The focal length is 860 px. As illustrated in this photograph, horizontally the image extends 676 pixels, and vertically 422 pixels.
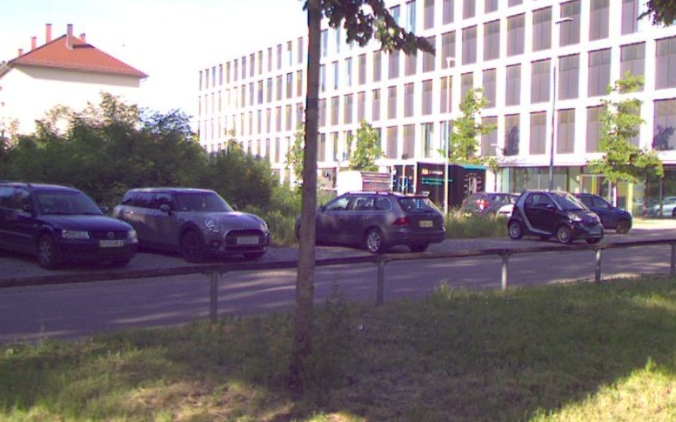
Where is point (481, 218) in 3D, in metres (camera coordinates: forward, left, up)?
(28.42, -4.63, -0.24)

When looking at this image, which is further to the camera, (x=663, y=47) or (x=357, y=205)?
(x=663, y=47)

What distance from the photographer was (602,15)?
5655 cm

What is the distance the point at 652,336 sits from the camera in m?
8.45

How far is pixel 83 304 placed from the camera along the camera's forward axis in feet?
37.2

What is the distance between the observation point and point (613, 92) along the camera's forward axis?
176 ft

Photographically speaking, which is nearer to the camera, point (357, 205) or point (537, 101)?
point (357, 205)

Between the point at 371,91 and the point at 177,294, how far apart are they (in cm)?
6814

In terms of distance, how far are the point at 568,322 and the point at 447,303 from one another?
151 centimetres

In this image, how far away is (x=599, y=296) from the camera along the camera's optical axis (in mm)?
10765

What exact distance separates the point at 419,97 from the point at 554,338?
65425 millimetres

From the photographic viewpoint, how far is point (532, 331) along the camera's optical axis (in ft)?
27.5

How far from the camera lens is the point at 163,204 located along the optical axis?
17.8m

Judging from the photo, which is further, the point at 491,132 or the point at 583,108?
the point at 491,132

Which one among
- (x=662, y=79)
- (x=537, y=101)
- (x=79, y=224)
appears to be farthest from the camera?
(x=537, y=101)

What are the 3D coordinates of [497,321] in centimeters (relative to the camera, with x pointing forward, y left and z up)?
(880, -159, -107)

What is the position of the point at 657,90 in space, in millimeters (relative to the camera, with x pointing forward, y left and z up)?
(50964, -18306, 6659)

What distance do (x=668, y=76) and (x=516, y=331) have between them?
46263mm

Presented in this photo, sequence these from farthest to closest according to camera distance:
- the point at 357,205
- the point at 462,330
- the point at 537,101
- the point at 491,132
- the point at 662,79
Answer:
the point at 491,132 > the point at 537,101 > the point at 662,79 > the point at 357,205 > the point at 462,330

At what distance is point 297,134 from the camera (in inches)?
3104

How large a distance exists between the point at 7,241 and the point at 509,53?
51395 millimetres

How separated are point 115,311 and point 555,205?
59.4ft

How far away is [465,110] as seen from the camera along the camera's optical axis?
57190mm
